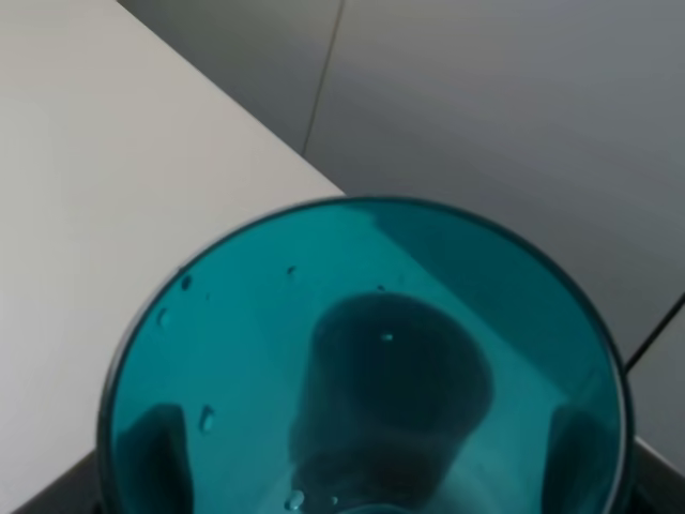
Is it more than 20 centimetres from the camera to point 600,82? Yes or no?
yes
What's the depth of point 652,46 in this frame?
42.4 centimetres
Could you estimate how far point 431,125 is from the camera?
57.4 centimetres
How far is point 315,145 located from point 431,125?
16.4 centimetres
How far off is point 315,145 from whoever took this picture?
69.7 centimetres
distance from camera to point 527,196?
52.2 centimetres
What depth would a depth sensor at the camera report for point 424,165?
59.2 centimetres
